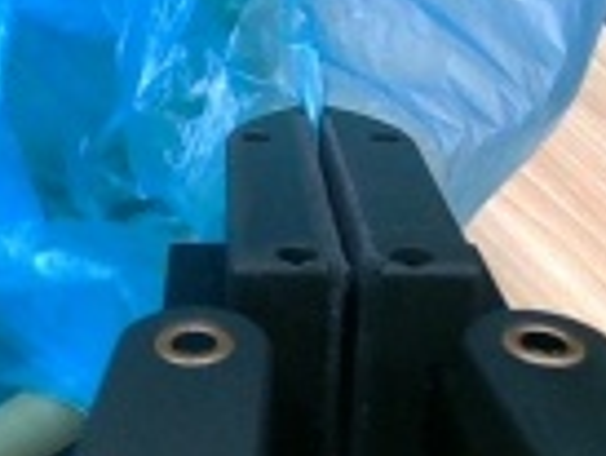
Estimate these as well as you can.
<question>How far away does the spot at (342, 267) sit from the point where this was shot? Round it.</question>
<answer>Depth: 0.08 metres.</answer>
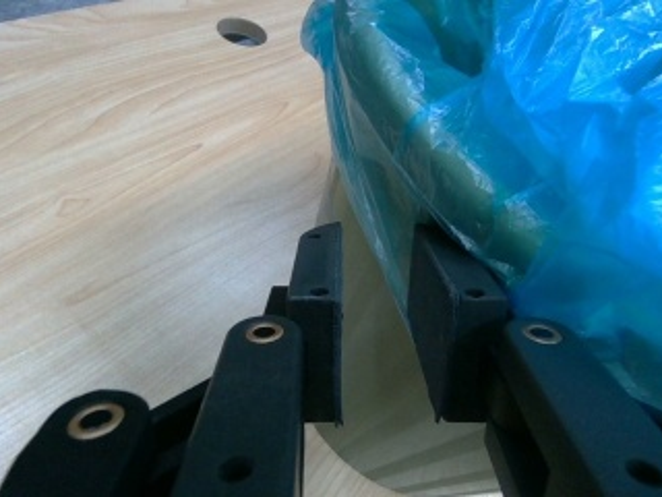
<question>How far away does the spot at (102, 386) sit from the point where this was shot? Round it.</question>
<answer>Depth: 0.23 metres.</answer>
